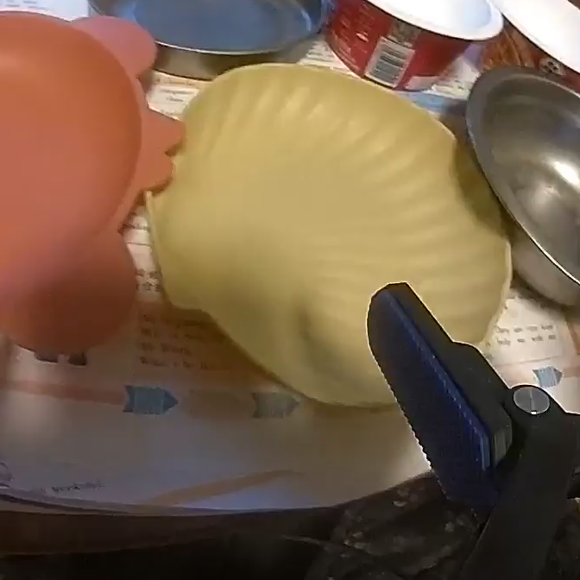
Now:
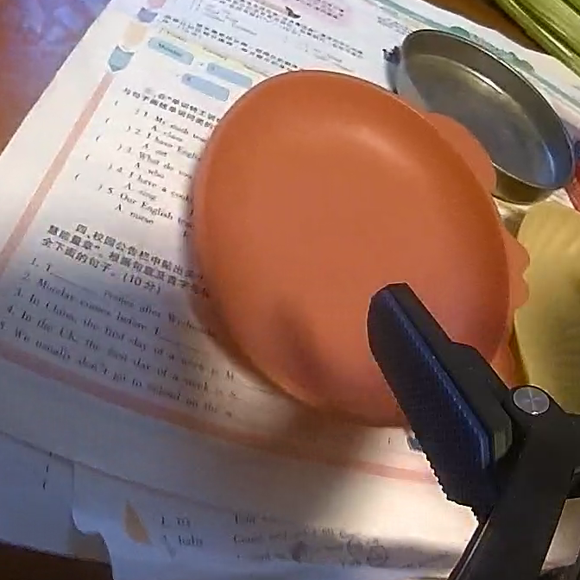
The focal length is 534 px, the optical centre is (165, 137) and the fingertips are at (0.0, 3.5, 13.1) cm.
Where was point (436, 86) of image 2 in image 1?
out of view
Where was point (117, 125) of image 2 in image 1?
out of view
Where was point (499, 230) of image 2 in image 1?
[140, 106]
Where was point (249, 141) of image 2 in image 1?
out of view
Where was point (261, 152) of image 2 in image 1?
out of view
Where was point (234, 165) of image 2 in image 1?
out of view
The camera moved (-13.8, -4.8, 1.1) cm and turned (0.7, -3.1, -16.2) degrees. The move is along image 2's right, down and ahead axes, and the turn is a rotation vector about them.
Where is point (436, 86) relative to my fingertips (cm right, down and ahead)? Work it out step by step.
Match in image 1: out of view, so can't triangulate
Depth ≈ 30.8 cm
Right of the camera ≈ 17.3 cm
Down from the camera ≈ -3.2 cm
From the fingertips = (right, down, depth) − fingertips = (17.3, -3.2, 30.8) − (0.0, 3.5, 13.1) = (17.3, -6.7, 17.7) cm
Between the fingers? no
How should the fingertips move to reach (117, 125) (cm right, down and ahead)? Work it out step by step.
Match in image 1: out of view, so can't triangulate
Depth ≈ 21.7 cm
Right of the camera = (x − centre x) × depth / focal length = (117 − 165) × 21.7 / 534 = -2.0 cm
Down from the camera = (y − centre y) × depth / focal length = (125 − 137) × 21.7 / 534 = -0.5 cm
From the fingertips = (right, down, depth) − fingertips = (-2.0, -0.5, 21.7) − (0.0, 3.5, 13.1) = (-2.0, -4.0, 8.6) cm
Between the fingers? no
